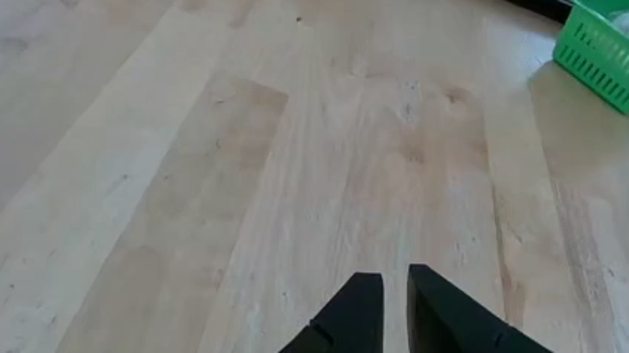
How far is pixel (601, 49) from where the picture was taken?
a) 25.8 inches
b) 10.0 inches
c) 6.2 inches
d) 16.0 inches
d
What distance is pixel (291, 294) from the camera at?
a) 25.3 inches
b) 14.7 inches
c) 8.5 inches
c
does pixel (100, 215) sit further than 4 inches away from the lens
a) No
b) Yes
b
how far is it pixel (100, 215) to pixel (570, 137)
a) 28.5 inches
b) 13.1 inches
b
